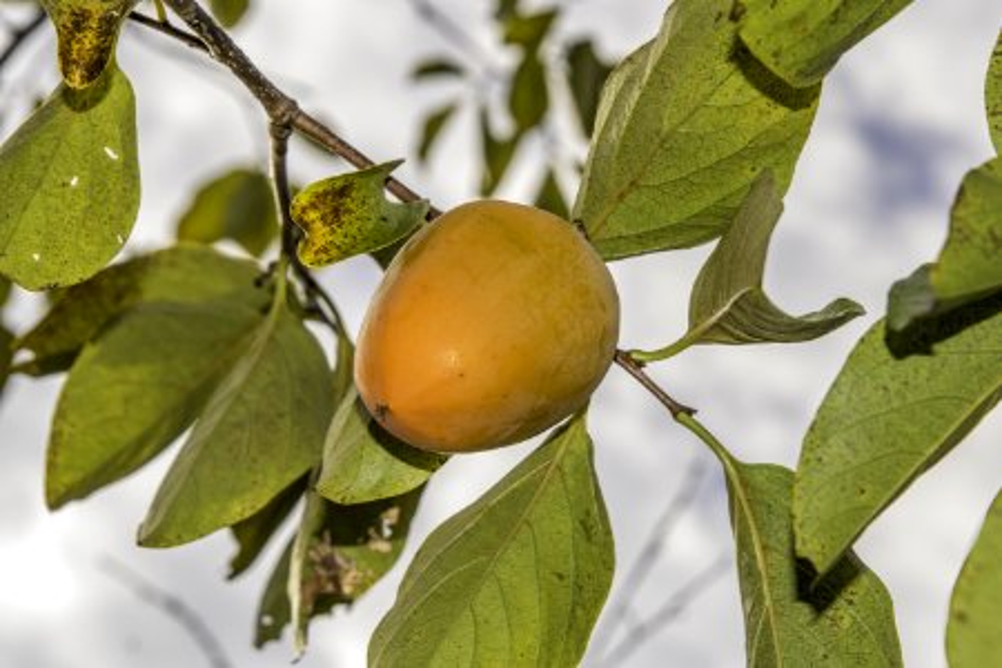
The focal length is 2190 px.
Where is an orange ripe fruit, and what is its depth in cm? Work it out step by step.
Pixel: (486, 330)
Endpoints: (372, 415), (593, 250)
Size in pixels = √((593 − 372)² + (415 − 250)²) = 276 px
True size ≈ 6.5 cm
Distance = focal length × true size / size in pixels = 2190 × 6.5 / 276 = 51.6 cm
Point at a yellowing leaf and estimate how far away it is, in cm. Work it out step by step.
Pixel: (350, 217)
Endpoints: (303, 230), (424, 201)
Size in pixels = √((424 − 303)² + (230 − 201)²) = 124 px
True size ≈ 3.0 cm
Distance = focal length × true size / size in pixels = 2190 × 3.0 / 124 = 53.0 cm
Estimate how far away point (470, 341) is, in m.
0.51
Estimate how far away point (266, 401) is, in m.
0.67
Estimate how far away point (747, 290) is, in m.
0.52
